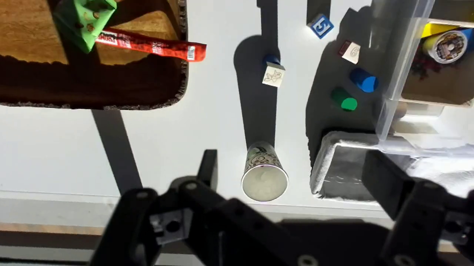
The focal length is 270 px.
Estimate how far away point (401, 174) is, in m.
0.128
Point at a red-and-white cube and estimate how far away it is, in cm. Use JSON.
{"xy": [349, 51], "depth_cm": 47.5}
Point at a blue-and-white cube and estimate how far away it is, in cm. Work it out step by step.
Location: (321, 26)
Opposite edges: (314, 18), (327, 33)
Apparent size = √((327 − 314)² + (33 − 18)²) = 20 px
Real size ≈ 3.4 cm
Depth = focal length × real size ÷ apparent size = 270 × 3.4 ÷ 20 = 45.9 cm
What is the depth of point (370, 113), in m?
0.559
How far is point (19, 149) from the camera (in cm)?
61.0
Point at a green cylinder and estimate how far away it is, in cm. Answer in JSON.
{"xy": [344, 99], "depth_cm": 48.6}
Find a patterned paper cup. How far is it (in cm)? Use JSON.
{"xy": [264, 174], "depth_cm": 51.4}
